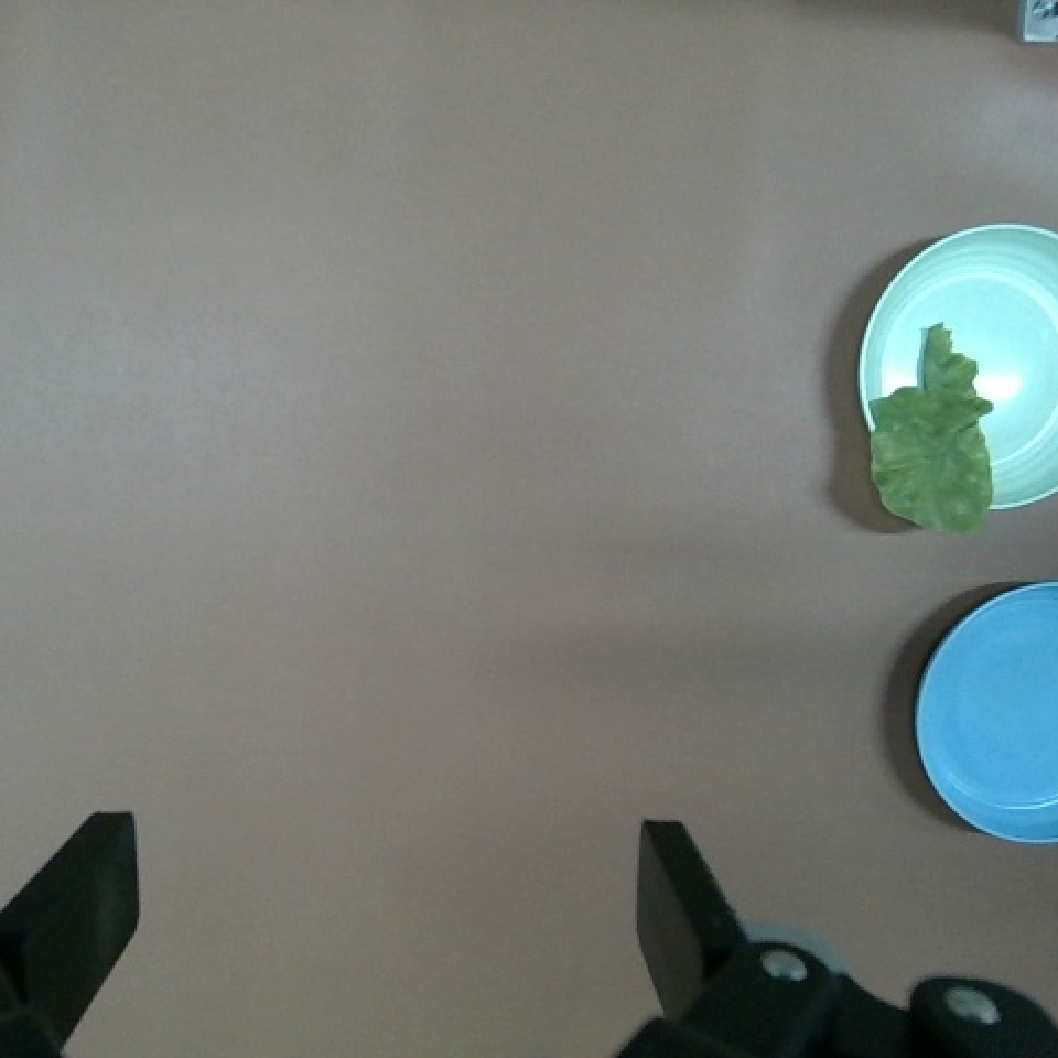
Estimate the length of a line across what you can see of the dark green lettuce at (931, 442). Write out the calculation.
Physical size: about 14.8 cm
Edge pixels: (931, 325), (931, 527)
Size in the image = 527 - 325 = 202 px
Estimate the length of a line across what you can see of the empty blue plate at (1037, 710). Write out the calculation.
Physical size: about 19.7 cm
Edge pixels: (1027, 585), (1027, 843)
Size in the image = 843 - 585 = 258 px
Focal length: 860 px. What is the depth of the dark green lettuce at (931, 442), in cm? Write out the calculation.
Depth = focal length * physical size / size in the image = 860 * 14.8 / 202 = 63.0 cm
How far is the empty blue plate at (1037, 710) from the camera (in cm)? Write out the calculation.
Depth = focal length * physical size / size in the image = 860 * 19.7 / 258 = 65.7 cm
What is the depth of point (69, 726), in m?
0.631
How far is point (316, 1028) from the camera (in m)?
0.659
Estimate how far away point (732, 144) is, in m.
0.602
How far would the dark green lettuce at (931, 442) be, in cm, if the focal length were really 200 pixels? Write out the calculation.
Depth = focal length * physical size / size in the image = 200 * 14.8 / 202 = 14.7 cm
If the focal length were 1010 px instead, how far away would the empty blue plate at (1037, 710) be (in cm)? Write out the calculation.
Depth = focal length * physical size / size in the image = 1010 * 19.7 / 258 = 77.1 cm
